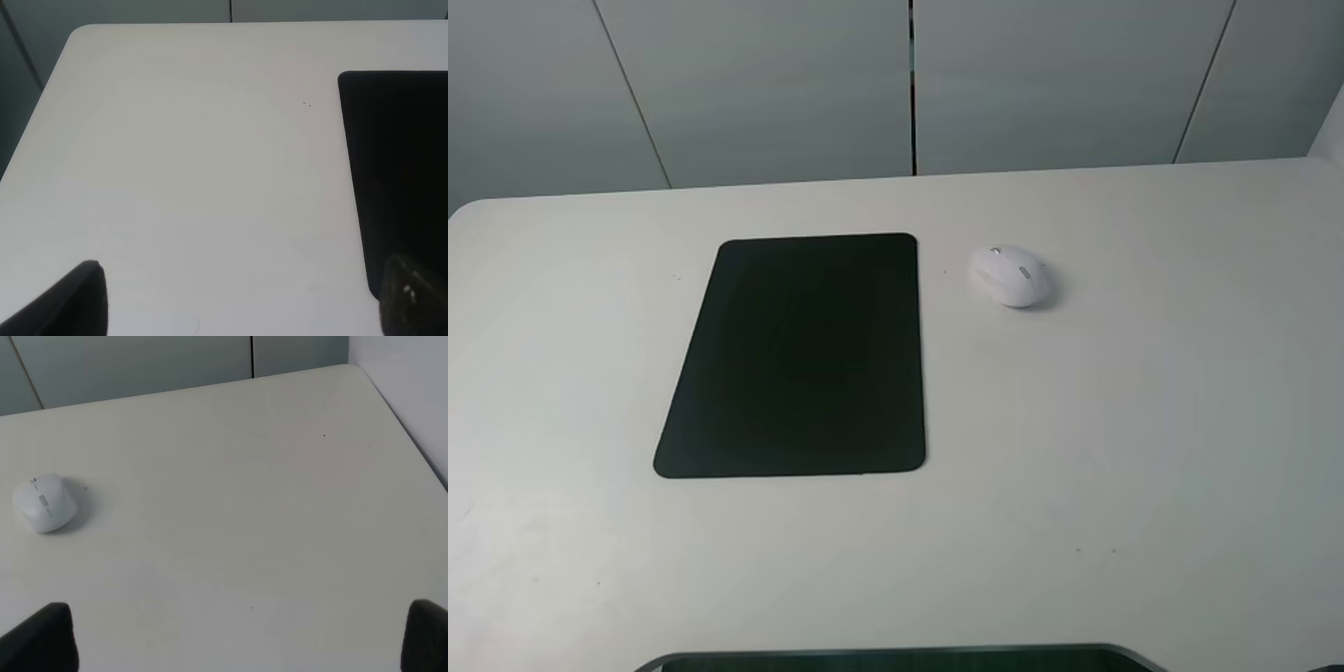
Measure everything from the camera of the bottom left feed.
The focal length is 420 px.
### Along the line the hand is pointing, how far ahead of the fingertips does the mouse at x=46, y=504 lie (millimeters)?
Approximately 341mm.

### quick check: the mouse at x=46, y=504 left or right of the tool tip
It's left for the mouse at x=46, y=504.

